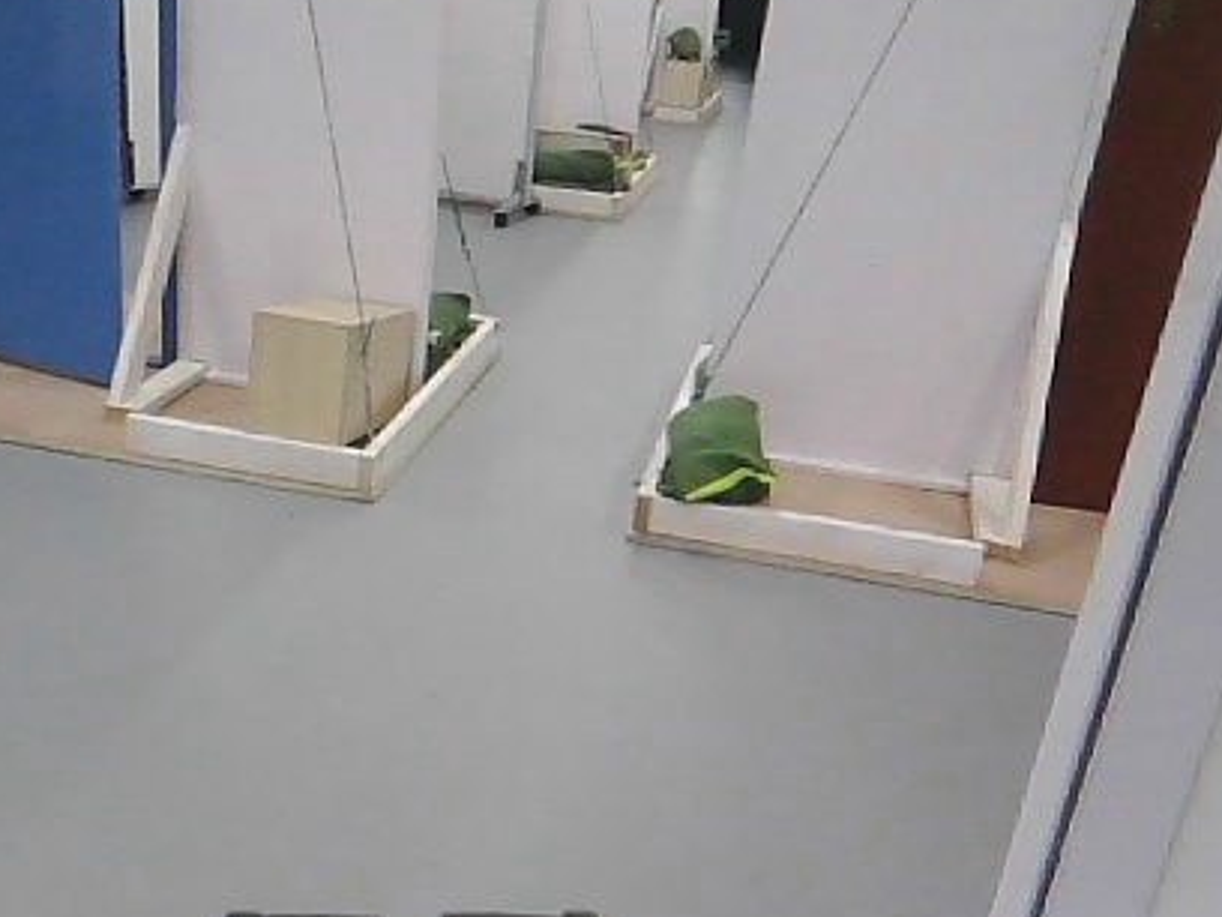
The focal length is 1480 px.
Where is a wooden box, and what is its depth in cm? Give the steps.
Pixel: (330, 367)
Edge pixels: (323, 440), (340, 300)
Size in the image = sqrt((340 - 323)^2 + (440 - 300)^2) = 141 px
True size ≈ 29.3 cm
Depth = focal length * true size / size in the image = 1480 * 29.3 / 141 = 307.5 cm
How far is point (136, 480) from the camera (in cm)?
293.4
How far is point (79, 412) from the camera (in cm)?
326.1
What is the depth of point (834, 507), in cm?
303.8
